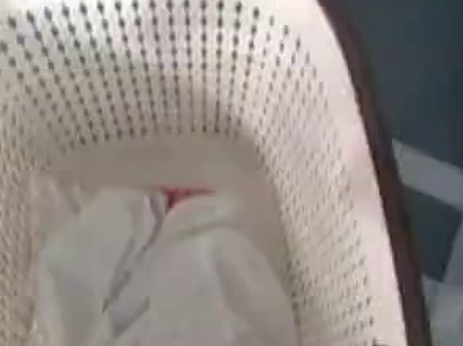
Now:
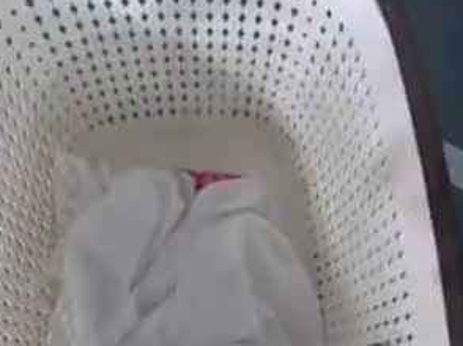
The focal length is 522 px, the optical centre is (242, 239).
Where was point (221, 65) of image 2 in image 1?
[187, 84]
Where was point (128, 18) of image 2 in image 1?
[93, 41]
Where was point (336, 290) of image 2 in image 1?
[308, 299]
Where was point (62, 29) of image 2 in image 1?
[28, 54]
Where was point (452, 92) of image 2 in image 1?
[417, 100]
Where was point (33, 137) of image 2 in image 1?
[5, 161]
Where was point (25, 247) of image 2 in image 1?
out of view
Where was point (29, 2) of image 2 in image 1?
out of view
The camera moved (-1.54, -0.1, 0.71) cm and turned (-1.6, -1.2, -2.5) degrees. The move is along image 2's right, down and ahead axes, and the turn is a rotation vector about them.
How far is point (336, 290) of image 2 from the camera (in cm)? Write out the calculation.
Same point in image 1: (308, 299)
Lens distortion: small
Corrected for the turn = (308, 299) rotated by (1.6, 1.2, 2.5) degrees = (317, 287)
Shift in x = 317 - 336 = -19 px
Pixels from centre = 317 - 242 = 75 px
Depth = (focal length * move right - pixels from centre * move ahead) / shift = (522 * (-1.54) - 75 * 0.71) / (-19) = (-803.88 - 53.25) / (-19) = -857.13 / (-19) = 45.1 cm
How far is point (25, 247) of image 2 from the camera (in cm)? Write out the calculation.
Same point in image 1: out of view, so can't triangulate
Depth by eye ~ 44.5 cm
